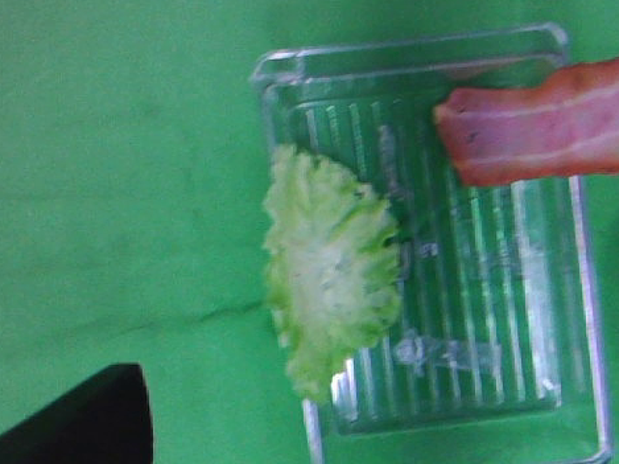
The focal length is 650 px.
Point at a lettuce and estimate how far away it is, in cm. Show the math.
Pixel: (333, 266)
Endpoints: (329, 159), (335, 373)
Span in the image = sqrt((335 - 329)^2 + (373 - 159)^2) = 214 px
Actual span ≈ 10.5 cm
Distance from the camera = focal length * actual span / span in the image = 650 * 10.5 / 214 = 31.9 cm
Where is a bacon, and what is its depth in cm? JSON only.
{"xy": [582, 123], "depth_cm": 25.9}
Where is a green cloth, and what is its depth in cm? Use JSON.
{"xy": [119, 160], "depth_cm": 31.9}
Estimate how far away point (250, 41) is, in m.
0.32
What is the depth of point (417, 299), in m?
0.33
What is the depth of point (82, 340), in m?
0.33
